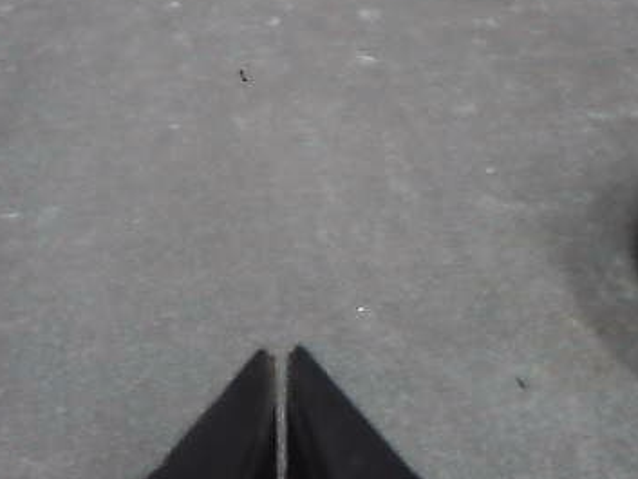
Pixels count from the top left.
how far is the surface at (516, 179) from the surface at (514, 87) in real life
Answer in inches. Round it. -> ~4 inches.
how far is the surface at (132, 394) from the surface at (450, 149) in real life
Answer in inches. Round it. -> ~8 inches.
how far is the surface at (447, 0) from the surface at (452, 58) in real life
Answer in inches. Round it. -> ~4 inches.
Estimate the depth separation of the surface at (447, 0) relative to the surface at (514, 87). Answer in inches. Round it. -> ~4 inches.
